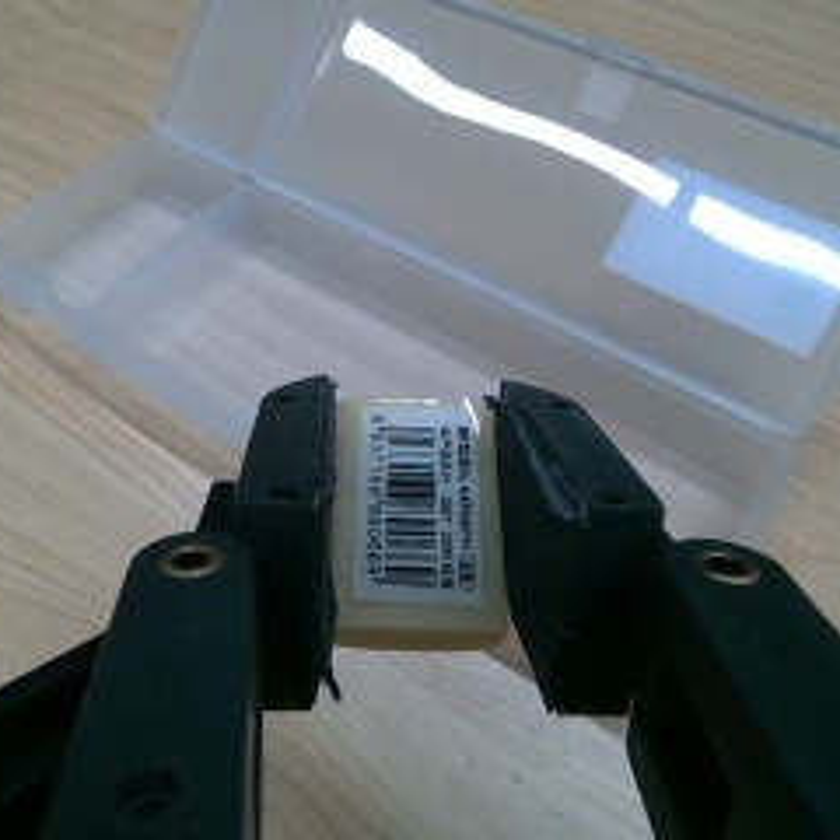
1. In the image, should the box at column 432, row 204 move up or down to reach the barcode label at column 418, row 537? Answer in JSON.
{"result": "down"}
2. Does sliding the barcode label at column 418, row 537 across to the box at column 432, row 204 bring it closer to the camera or take it farther from the camera? Answer in JSON.
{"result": "farther"}
3. Check this for me: is the barcode label at column 418, row 537 narrower than 1 inch? Answer in JSON.
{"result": true}
